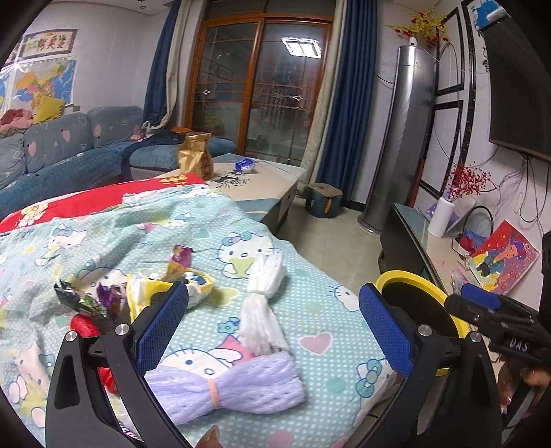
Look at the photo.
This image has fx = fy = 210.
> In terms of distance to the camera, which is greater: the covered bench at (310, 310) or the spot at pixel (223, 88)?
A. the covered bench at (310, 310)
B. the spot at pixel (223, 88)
B
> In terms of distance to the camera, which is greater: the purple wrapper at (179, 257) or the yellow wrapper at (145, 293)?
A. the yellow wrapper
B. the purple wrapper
B
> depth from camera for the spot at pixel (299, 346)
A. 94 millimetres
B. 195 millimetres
B
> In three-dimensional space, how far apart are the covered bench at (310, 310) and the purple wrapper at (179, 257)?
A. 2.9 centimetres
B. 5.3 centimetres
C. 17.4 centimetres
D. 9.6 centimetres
C
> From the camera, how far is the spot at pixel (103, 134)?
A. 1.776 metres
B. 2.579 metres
A
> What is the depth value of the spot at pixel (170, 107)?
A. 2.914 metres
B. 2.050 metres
B
